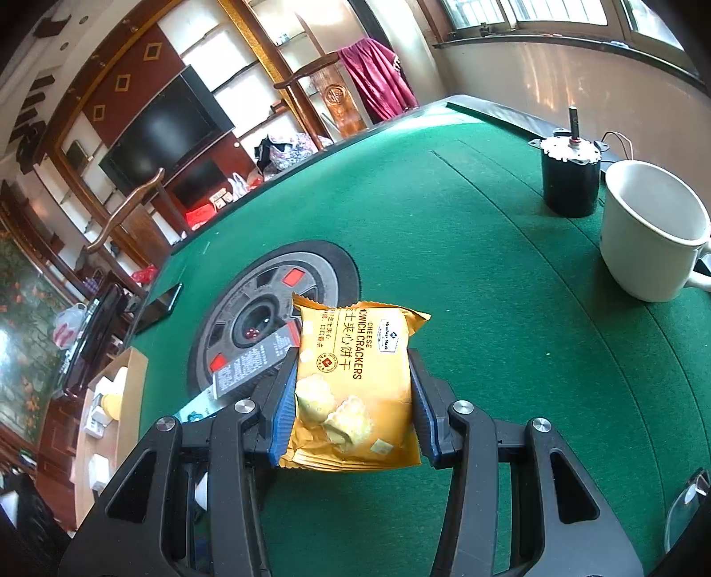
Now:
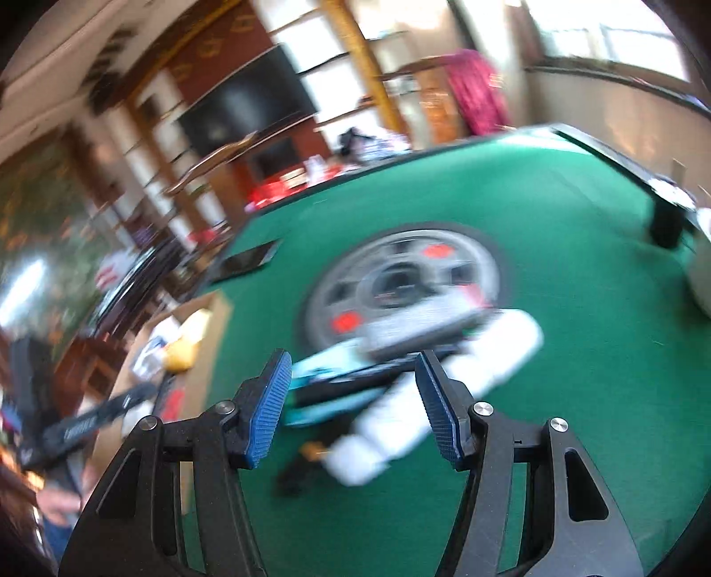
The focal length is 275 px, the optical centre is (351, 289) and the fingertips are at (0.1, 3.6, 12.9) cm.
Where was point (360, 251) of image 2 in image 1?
[235, 287]
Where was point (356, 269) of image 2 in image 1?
[230, 307]
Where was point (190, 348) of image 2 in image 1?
[117, 404]
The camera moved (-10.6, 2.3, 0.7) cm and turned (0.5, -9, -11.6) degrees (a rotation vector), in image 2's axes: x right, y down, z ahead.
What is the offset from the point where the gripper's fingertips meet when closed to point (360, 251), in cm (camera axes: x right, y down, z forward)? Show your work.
In image 1: (235, 287)
Lens distortion: too large to triangulate
Estimated depth ≈ 34.6 cm
Right of the camera = (x − centre x) × depth / focal length = (360 − 351) × 34.6 / 275 = 1.1 cm
Down from the camera = (y − centre y) × depth / focal length = (251 − 289) × 34.6 / 275 = -4.8 cm
From the fingertips = (right, down, depth) − fingertips = (1.1, -4.8, 34.6) − (0.1, 3.6, 12.9) = (1.0, -8.4, 21.7) cm
Between the fingers? no
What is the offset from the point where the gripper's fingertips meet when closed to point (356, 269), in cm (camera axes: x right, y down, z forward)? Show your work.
In image 1: (230, 307)
Lens distortion: too large to triangulate
Estimated depth ≈ 32.1 cm
Right of the camera = (x − centre x) × depth / focal length = (356 − 351) × 32.1 / 275 = 0.6 cm
Down from the camera = (y − centre y) × depth / focal length = (269 − 289) × 32.1 / 275 = -2.3 cm
From the fingertips = (right, down, depth) − fingertips = (0.6, -2.3, 32.1) − (0.1, 3.6, 12.9) = (0.5, -5.9, 19.2) cm
Between the fingers? no
